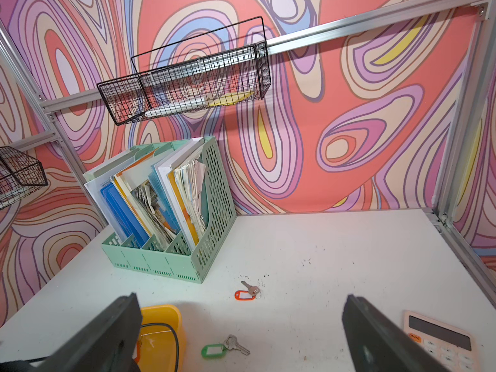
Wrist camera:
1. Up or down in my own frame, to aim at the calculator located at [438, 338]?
Down
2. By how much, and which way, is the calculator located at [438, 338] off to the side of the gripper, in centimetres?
30.7 centimeters to the right
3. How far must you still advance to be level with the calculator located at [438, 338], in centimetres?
~14.8 centimeters
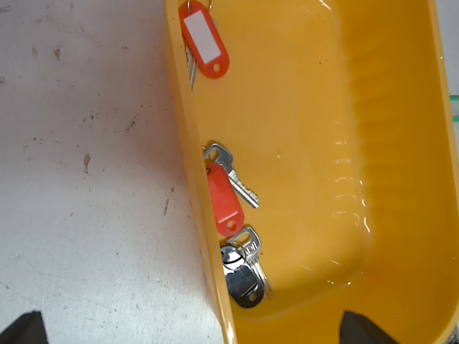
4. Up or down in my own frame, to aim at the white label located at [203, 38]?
Up
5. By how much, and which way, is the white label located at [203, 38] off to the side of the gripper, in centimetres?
0.9 centimeters to the right
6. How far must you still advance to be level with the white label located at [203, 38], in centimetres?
~15.5 centimeters
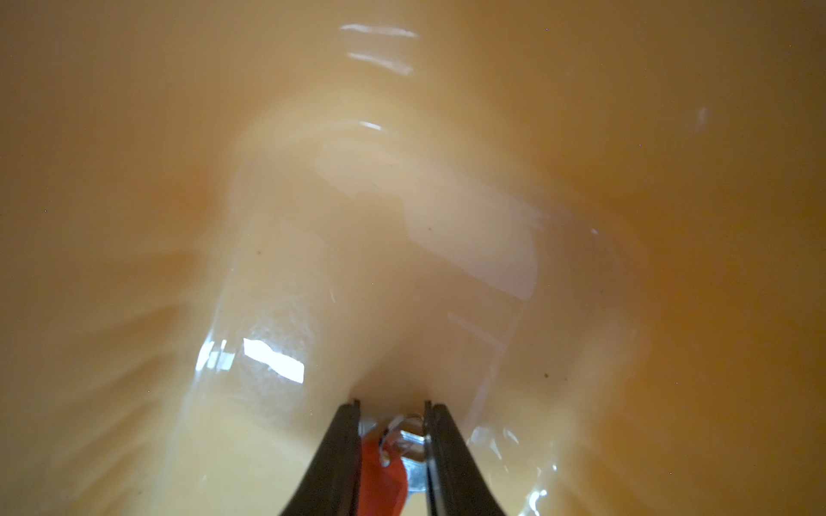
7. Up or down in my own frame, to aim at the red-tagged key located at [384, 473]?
Down
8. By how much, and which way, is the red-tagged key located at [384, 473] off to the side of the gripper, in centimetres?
0.5 centimeters to the left
